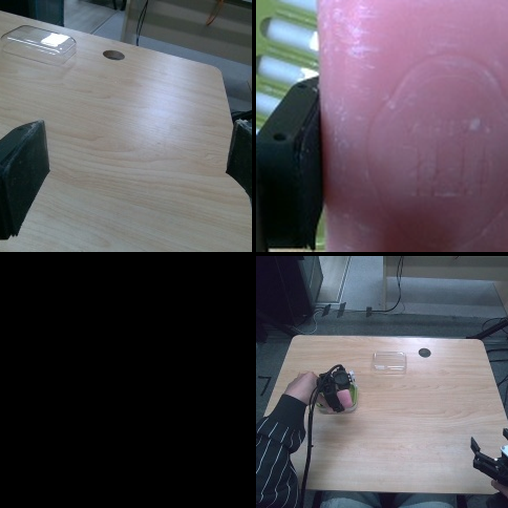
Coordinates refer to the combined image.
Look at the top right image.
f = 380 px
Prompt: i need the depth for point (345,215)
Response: approximately 8.4 centimeters

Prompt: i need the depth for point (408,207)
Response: approximately 8.1 centimeters

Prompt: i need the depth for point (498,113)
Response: approximately 7.3 centimeters

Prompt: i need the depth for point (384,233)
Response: approximately 8.4 centimeters

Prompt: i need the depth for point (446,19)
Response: approximately 6.8 centimeters

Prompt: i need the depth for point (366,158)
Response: approximately 7.8 centimeters

